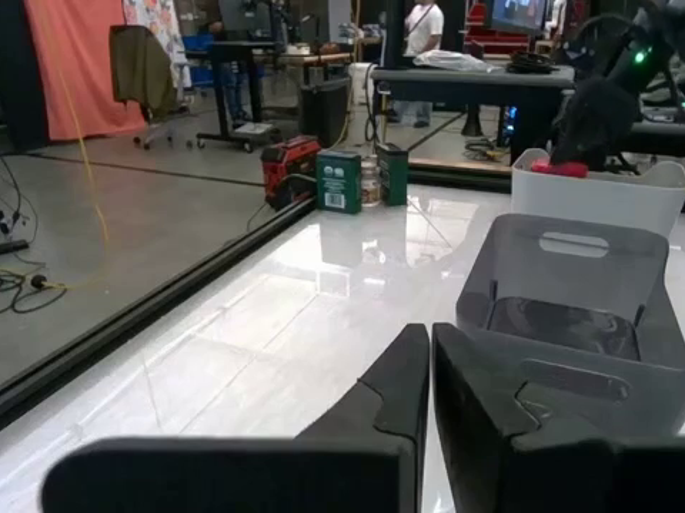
How far away from the viewer does pixel <575, 217> sit? A rough figure will do. Say it as you would aloud.
five hundred eighteen millimetres
For this image, determine the depth of pixel <40, 282>. A rough figure will do. Say it as you would aloud.
two thousand one hundred fifty-one millimetres
the depth at pixel <420, 291>? A rough figure will do. Say it as you would aloud.
four hundred fifty millimetres
Pixel <575, 217> is how far from pixel <420, 291>? A rough figure will do. Say it as you would aloud.
two hundred twenty-three millimetres
State how much farther from the camera pixel <408, 307> is than pixel <69, 374>. A rough figure will do. Say it as you would aloud.
sixty-four millimetres
Estimate how far from the lens pixel <22, 143> is. A rough figure will do. Say it as you would aloud.
three thousand five hundred fifty-six millimetres
What depth would a depth sensor at the camera report for pixel <614, 419>? A rough figure will do. Say it as you would aloud.
two hundred forty-two millimetres
Estimate the distance that separates pixel <614, 419> and pixel <40, 282>. A rough figure will do. Say it as you would aloud.
two thousand four hundred seven millimetres
